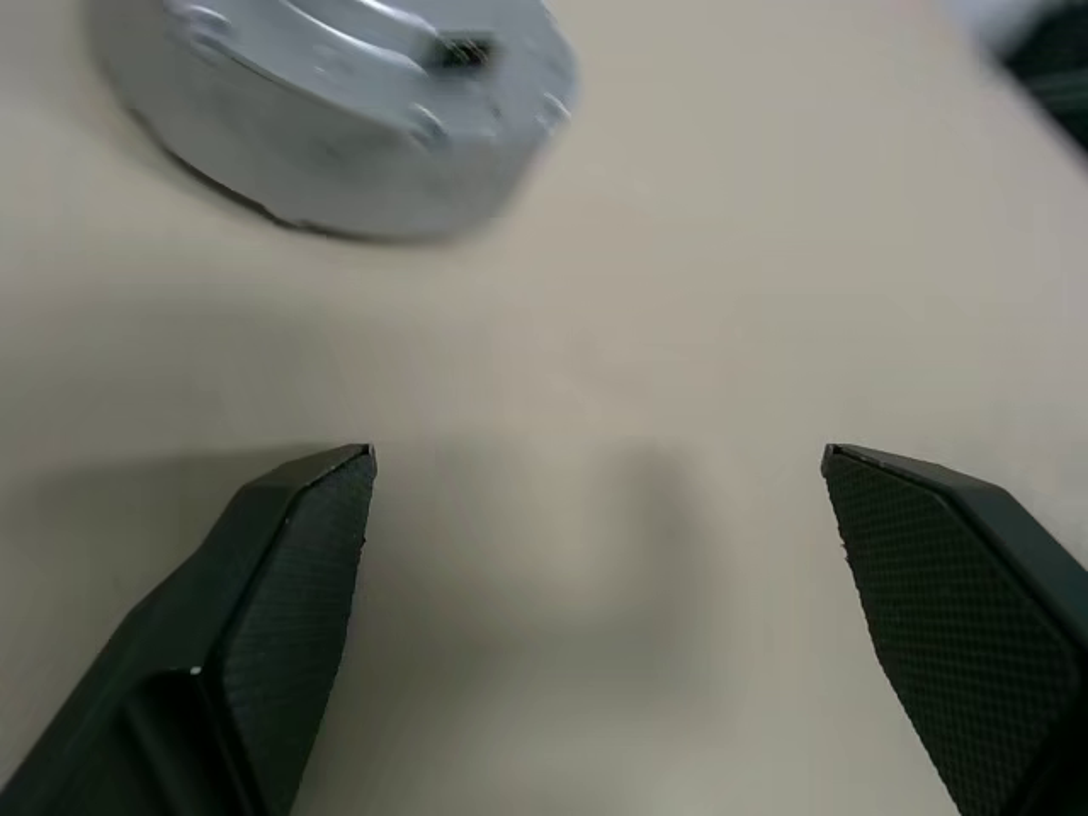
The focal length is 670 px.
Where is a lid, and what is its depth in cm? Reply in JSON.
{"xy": [332, 96], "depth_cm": 9.6}
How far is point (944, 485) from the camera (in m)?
0.075
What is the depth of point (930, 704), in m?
0.073
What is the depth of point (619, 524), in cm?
12.5
